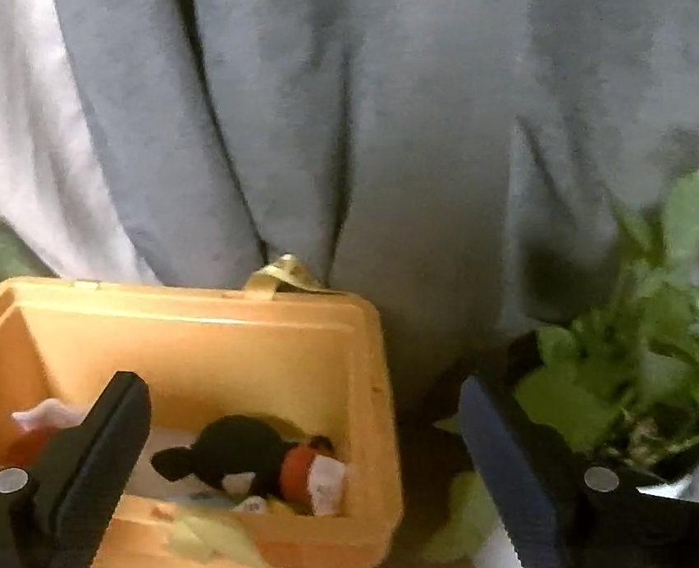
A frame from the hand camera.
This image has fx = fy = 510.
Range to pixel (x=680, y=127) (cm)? 23.4 cm.
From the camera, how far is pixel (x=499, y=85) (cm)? 24.6 cm.
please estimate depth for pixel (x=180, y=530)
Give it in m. 0.183 m.
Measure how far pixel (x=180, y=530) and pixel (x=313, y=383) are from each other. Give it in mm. 194 mm.
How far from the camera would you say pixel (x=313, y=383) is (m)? 0.371 m.
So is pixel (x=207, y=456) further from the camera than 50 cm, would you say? No.
